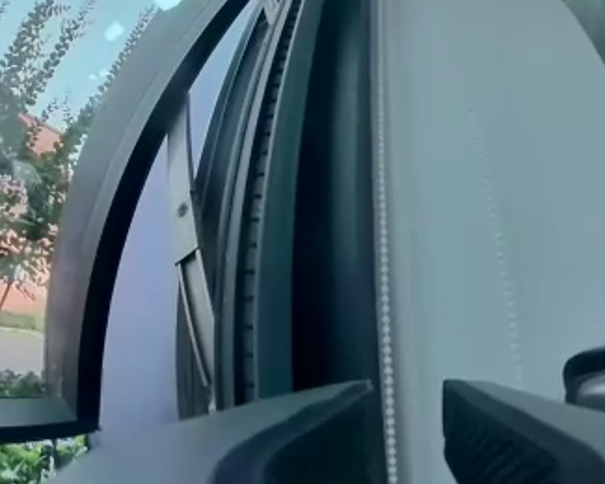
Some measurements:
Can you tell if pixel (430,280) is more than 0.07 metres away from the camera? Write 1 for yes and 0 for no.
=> 1
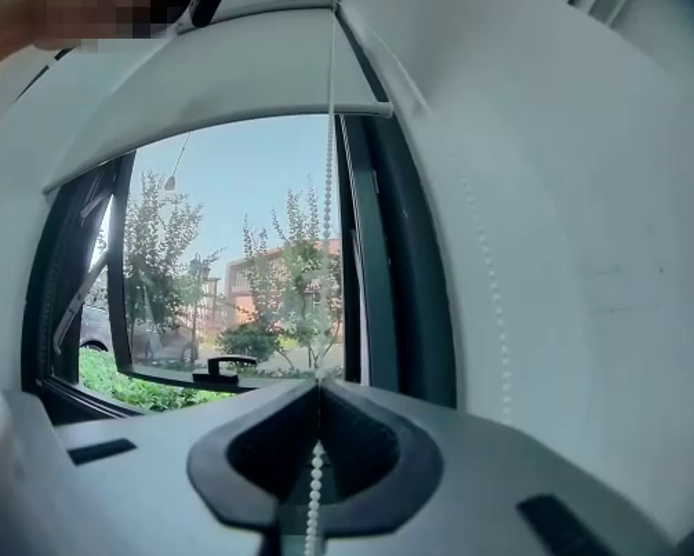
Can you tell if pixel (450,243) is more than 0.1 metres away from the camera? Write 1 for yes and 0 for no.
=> 1
